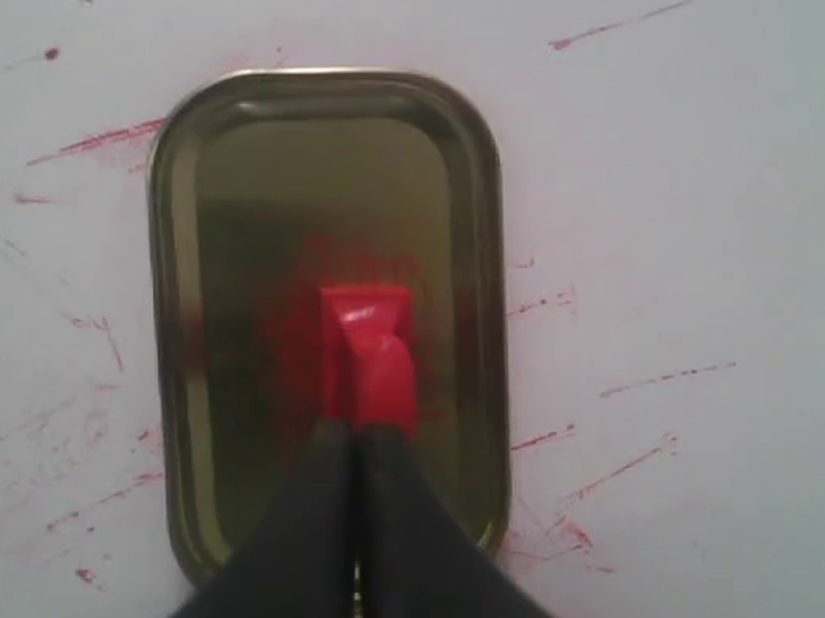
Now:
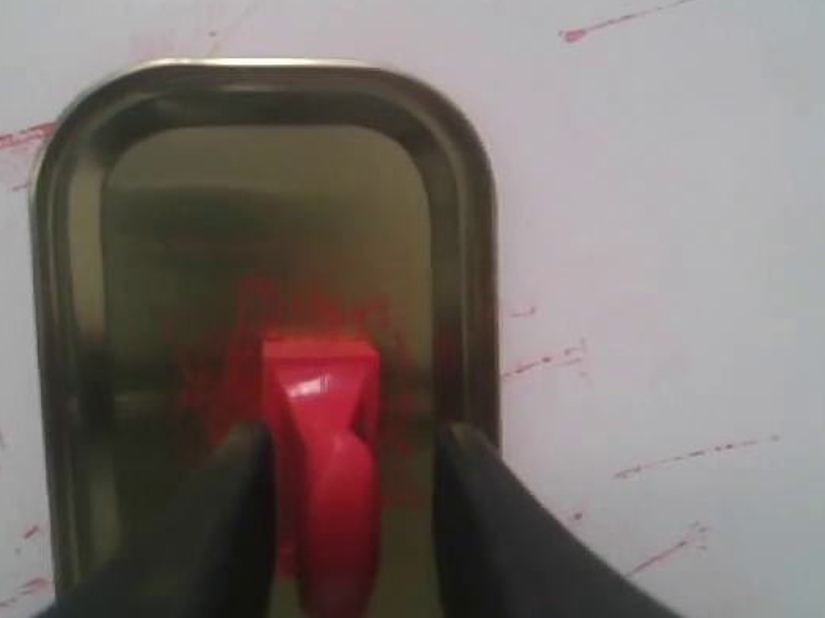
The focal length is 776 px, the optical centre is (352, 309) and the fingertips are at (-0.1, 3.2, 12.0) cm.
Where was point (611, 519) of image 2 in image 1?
[597, 430]
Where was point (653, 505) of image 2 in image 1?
[632, 418]
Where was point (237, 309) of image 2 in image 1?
[300, 262]
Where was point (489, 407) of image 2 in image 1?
[499, 341]
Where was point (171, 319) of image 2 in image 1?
[250, 269]
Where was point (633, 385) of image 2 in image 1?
[613, 322]
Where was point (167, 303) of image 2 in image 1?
[248, 257]
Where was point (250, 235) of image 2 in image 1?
[310, 205]
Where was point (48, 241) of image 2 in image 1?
[158, 212]
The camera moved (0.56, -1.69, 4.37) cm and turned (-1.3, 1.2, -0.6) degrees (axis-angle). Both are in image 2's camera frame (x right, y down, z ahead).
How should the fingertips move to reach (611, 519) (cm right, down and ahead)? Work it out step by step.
Same point in image 1: (597, 430)
Lens distortion: small
Without the rotation = (597, 430) rotated by (1.3, -1.2, 0.6) degrees = (577, 414)
Shift in y = 414 - 519 = -105 px
Pixels from centre = 414 - 309 = 105 px
Depth = (focal length × move down - pixels from centre × move ahead) / shift = (776 × (-1.69) - 105 × 4.37) / (-105) = (-1311.44 - 458.85) / (-105) = -1770.29 / (-105) = 16.9 cm
Right of the camera = (x - centre x) × depth / focal length = (611 - 352) × 16.9 / 776 = 5.6 cm
Down from the camera = (y - centre y) × depth / focal length = (519 - 309) × 16.9 / 776 = 4.6 cm
Offset = (right, down, depth) - fingertips = (5.6, 4.6, 16.9) - (-0.1, 3.2, 12.0) = (5.7, 1.4, 4.9) cm
Between the fingers? no
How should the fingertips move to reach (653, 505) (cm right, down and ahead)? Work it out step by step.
Same point in image 1: (632, 418)
Lens distortion: small
Without the rotation = (632, 418) rotated by (1.3, -1.2, 0.6) degrees = (612, 402)
Shift in y = 402 - 505 = -103 px
Pixels from centre = 402 - 309 = 93 px
Depth = (focal length × move down - pixels from centre × move ahead) / shift = (776 × (-1.69) - 93 × 4.37) / (-103) = (-1311.44 - 406.41) / (-103) = -1717.85 / (-103) = 16.7 cm
Right of the camera = (x - centre x) × depth / focal length = (653 - 352) × 16.7 / 776 = 6.5 cm
Down from the camera = (y - centre y) × depth / focal length = (505 - 309) × 16.7 / 776 = 4.2 cm
Offset = (right, down, depth) - fingertips = (6.5, 4.2, 16.7) - (-0.1, 3.2, 12.0) = (6.6, 1.0, 4.7) cm
Between the fingers? no
